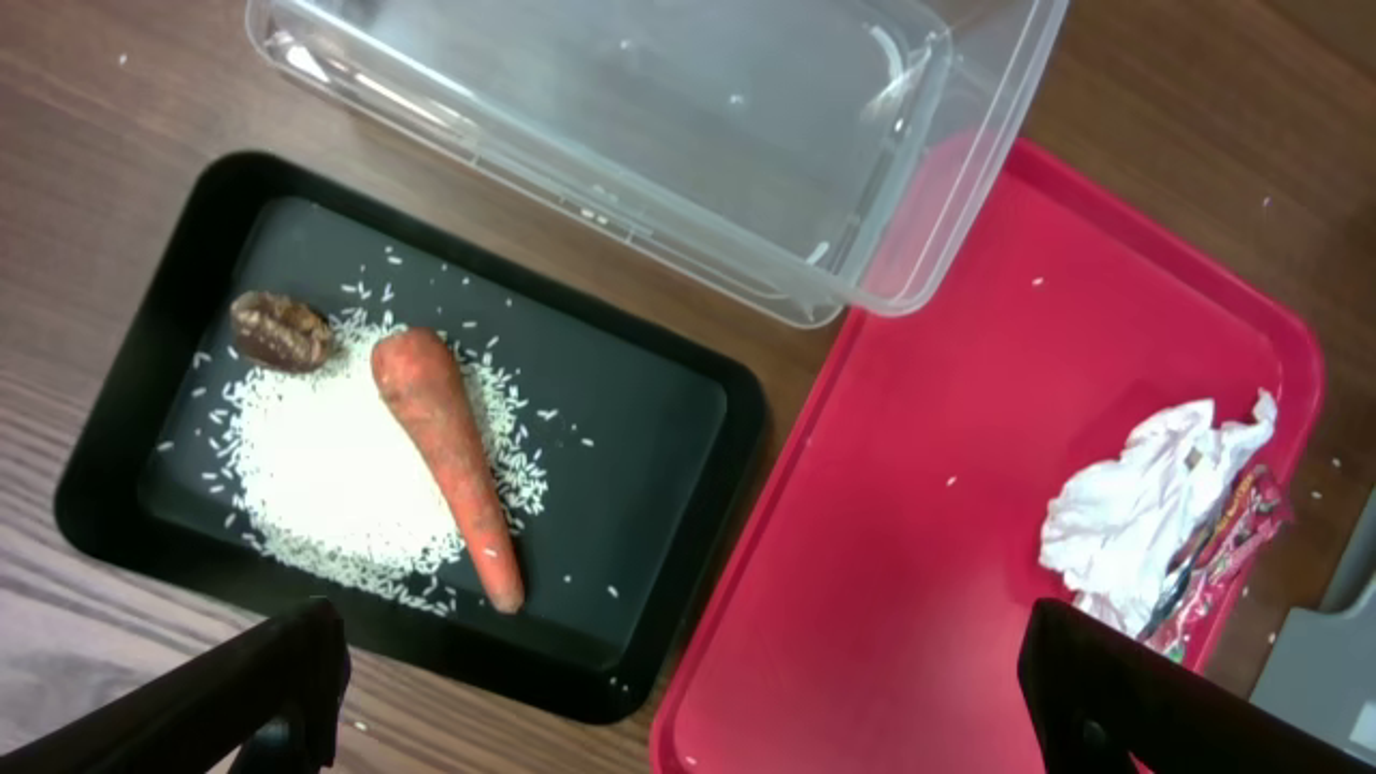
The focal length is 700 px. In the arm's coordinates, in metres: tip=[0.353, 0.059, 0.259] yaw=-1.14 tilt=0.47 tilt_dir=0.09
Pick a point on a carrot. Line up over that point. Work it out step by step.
Carrot: pixel (450, 465)
Going straight down, the gripper lands at: (598, 447)
Gap right in the image ≈ -0.068 m
Gap up in the image ≈ -0.005 m
Image right, in the arm's axes = (cos(yaw), sin(yaw)) = (cos(-1.14), sin(-1.14)) = (0.418, -0.909)
Image up, in the arm's axes = (-sin(yaw), cos(yaw)) = (0.909, 0.418)
Move = gap right · image right + gap up · image up = -0.068 · (0.418, -0.909) + (-0.005) · (0.909, 0.418) = (-0.033, 0.060) m
New position = tip + move = (0.353, 0.059) + (-0.033, 0.060) = (0.320, 0.119) m
Length of the move = √((-0.033)² + 0.060²) = 0.068 m
Already lined up (within 0.02 m)? 0.068 ≥ 0.02, so no
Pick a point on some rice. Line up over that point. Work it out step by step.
Rice: pixel (321, 484)
Going straight down, the gripper lands at: (598, 447)
Gap right in the image ≈ -0.132 m
Gap up in the image ≈ -0.017 m
Image right, in the arm's axes = (cos(yaw), sin(yaw)) = (cos(-1.14), sin(-1.14)) = (0.418, -0.909)
Image up, in the arm's axes = (-sin(yaw), cos(yaw)) = (0.909, 0.418)
Move = gap right · image right + gap up · image up = -0.132 · (0.418, -0.909) + (-0.017) · (0.909, 0.418) = (-0.071, 0.113) m
New position = tip + move = (0.353, 0.059) + (-0.071, 0.113) = (0.282, 0.172) m
Length of the move = √((-0.071)² + 0.113²) = 0.133 m
Already lined up (within 0.02 m)? 0.133 ≥ 0.02, so no
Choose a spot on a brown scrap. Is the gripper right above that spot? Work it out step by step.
Brown scrap: pixel (280, 330)
Going straight down, the gripper lands at: (598, 447)
Gap right in the image ≈ -0.141 m
Gap up in the image ≈ 0.055 m
Image right, in the arm's axes = (cos(yaw), sin(yaw)) = (cos(-1.14), sin(-1.14)) = (0.418, -0.909)
Image up, in the arm's axes = (-sin(yaw), cos(yaw)) = (0.909, 0.418)
Move = gap right · image right + gap up · image up = -0.141 · (0.418, -0.909) + 0.055 · (0.909, 0.418) = (-0.009, 0.151) m
New position = tip + move = (0.353, 0.059) + (-0.009, 0.151) = (0.344, 0.210) m
Length of the move = √((-0.009)² + 0.151²) = 0.151 m
Lined up (within 0.02 m)? 0.151 ≥ 0.02, so no
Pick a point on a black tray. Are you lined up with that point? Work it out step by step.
Black tray: pixel (127, 431)
Going straight down, the gripper lands at: (598, 447)
Gap right in the image ≈ -0.206 m
Gap up in the image ≈ 0.010 m
Image right, in the arm's axes = (cos(yaw), sin(yaw)) = (cos(-1.14), sin(-1.14)) = (0.418, -0.909)
Image up, in the arm's axes = (-sin(yaw), cos(yaw)) = (0.909, 0.418)
Move = gap right · image right + gap up · image up = -0.206 · (0.418, -0.909) + 0.010 · (0.909, 0.418) = (-0.077, 0.191) m
New position = tip + move = (0.353, 0.059) + (-0.077, 0.191) = (0.276, 0.250) m
Length of the move = √((-0.077)² + 0.191²) = 0.206 m
Lined up (within 0.02 m)? 0.206 ≥ 0.02, so no
